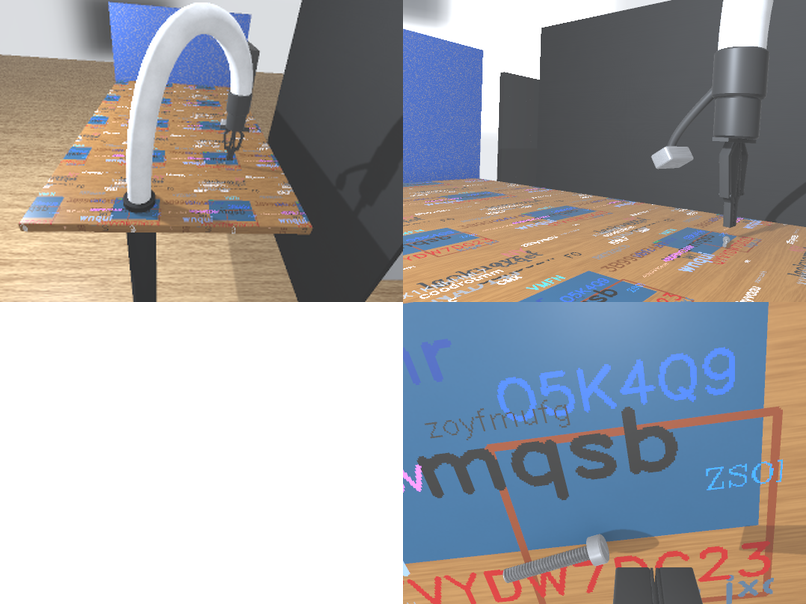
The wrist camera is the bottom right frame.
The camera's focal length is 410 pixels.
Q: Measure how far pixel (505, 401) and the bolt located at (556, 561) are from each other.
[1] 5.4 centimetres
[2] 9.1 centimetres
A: [1] 5.4 centimetres
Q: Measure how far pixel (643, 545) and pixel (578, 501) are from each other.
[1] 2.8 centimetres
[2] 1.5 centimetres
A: [1] 2.8 centimetres
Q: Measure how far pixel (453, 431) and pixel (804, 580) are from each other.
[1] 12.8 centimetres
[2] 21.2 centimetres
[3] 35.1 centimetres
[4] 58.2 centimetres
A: [1] 12.8 centimetres
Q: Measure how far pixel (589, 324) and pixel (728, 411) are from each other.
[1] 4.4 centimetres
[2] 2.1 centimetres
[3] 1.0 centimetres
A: [1] 4.4 centimetres
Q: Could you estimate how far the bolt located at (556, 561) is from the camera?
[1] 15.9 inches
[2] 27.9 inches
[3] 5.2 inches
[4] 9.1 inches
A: [3] 5.2 inches
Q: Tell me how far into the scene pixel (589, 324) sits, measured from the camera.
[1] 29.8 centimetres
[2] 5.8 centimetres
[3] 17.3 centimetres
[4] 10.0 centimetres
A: [4] 10.0 centimetres
